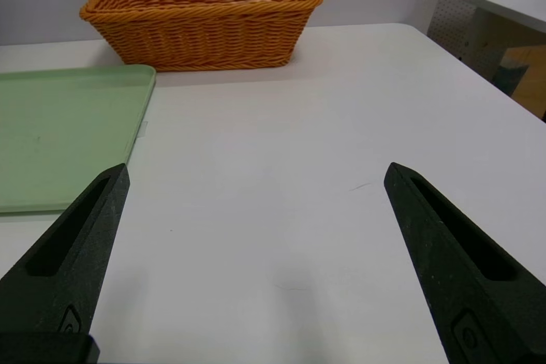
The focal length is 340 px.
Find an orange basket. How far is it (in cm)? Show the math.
Location: (176, 35)
Edges: (102, 35), (299, 35)
Apparent size = 299 - 102 = 197 px
True size ≈ 24.2 cm
Distance = focal length · true size / apparent size = 340 · 24.2 / 197 = 41.8 cm
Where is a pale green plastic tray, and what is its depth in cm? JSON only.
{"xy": [9, 137], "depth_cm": 35.0}
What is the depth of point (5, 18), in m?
0.566
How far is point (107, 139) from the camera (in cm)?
34.0
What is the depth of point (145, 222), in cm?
25.4
